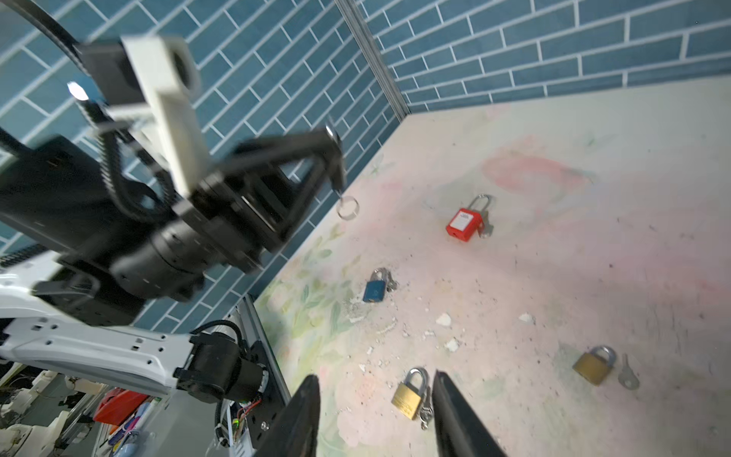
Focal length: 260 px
Tell me where the small key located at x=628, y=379 is, measured from the fingertips: x, y, z in m, camera axes x right, y down, z forward.
(0.235, 0.069, 0.139)

